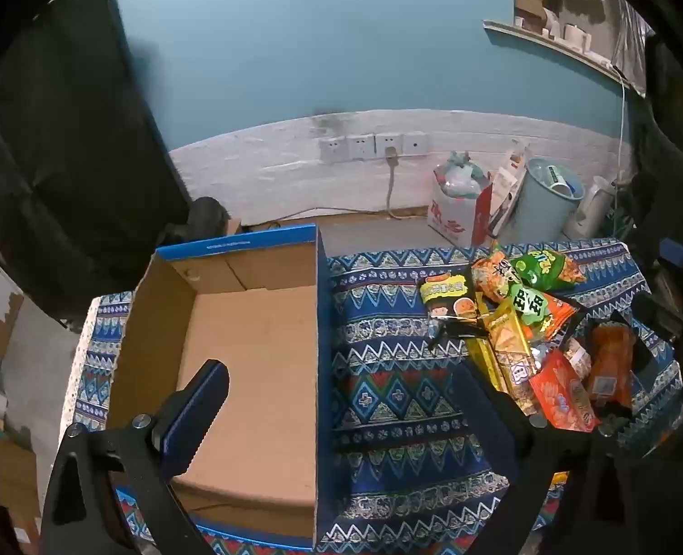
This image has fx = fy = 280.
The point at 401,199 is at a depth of 97.3 cm.
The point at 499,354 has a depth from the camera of 26.7 cm.
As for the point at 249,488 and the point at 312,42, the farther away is the point at 312,42.
